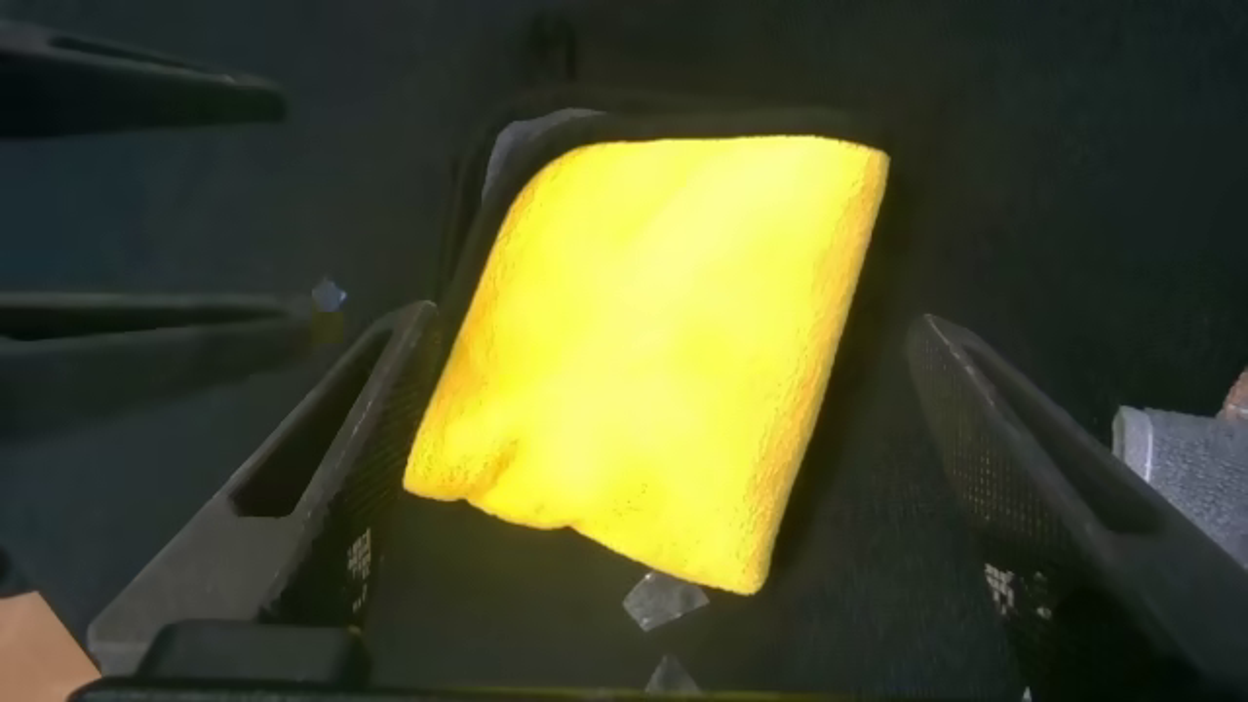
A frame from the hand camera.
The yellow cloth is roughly 111 millimeters across.
